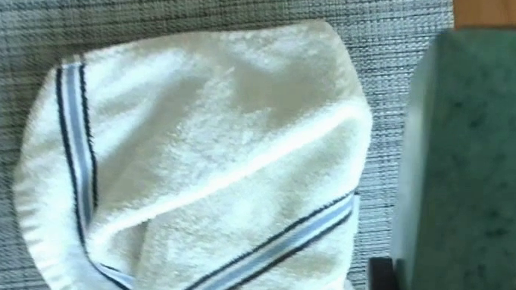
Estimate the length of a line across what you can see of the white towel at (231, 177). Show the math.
True span ≈ 21.6 cm
Opposite edges: (31, 255), (370, 124)
Span in the image = √((370 - 31)² + (255 - 124)²) = 363 px
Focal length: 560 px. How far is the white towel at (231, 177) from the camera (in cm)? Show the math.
Distance from the camera = focal length · true span / span in the image = 560 · 21.6 / 363 = 33.3 cm
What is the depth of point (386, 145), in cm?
36.8
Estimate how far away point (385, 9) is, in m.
0.355
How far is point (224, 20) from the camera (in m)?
0.349
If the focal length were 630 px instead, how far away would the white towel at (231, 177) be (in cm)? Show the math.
Distance from the camera = focal length · true span / span in the image = 630 · 21.6 / 363 = 37.5 cm
